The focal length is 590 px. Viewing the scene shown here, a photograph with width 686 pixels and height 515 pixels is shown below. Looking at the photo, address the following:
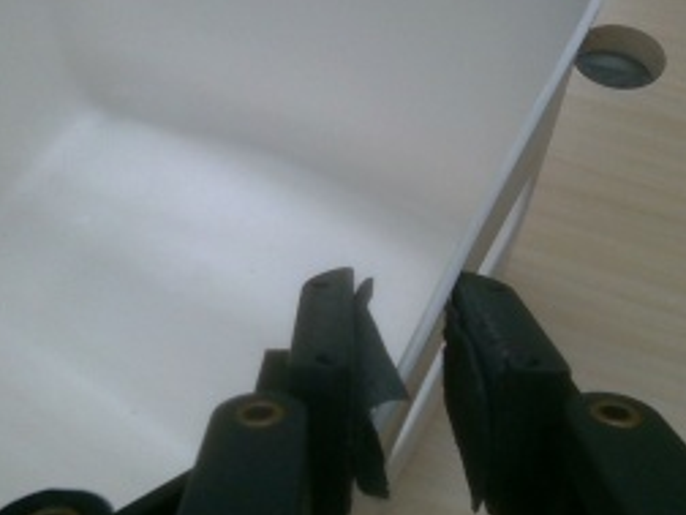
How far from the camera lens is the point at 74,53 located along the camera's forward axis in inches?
11.35

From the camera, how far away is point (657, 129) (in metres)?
0.298

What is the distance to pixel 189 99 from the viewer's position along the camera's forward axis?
287 mm

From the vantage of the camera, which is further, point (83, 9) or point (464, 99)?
point (83, 9)

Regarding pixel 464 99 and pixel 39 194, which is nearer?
pixel 464 99

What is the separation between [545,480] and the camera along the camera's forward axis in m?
0.074

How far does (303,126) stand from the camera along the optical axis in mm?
268

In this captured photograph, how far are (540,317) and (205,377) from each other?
144 mm

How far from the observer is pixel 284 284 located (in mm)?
258

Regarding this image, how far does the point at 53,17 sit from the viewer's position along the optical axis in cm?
28.1

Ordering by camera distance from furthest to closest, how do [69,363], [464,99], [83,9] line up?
1. [83,9]
2. [69,363]
3. [464,99]

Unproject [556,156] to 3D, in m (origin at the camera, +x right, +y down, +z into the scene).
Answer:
(0.106, -0.050, 0.294)

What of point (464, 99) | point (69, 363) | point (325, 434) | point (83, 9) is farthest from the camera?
point (83, 9)

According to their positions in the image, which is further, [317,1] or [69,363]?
[69,363]

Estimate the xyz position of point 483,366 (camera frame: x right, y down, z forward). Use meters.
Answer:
(0.019, 0.015, 0.079)

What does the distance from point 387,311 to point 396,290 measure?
0.011 metres

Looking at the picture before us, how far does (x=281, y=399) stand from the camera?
0.234 feet

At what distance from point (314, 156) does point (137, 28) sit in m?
0.102

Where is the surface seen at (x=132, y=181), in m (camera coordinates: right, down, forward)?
(-0.103, -0.037, 0.290)

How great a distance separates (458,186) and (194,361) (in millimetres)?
130

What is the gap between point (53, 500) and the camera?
60 millimetres

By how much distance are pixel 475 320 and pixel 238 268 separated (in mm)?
190

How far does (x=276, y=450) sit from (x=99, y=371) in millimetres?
209
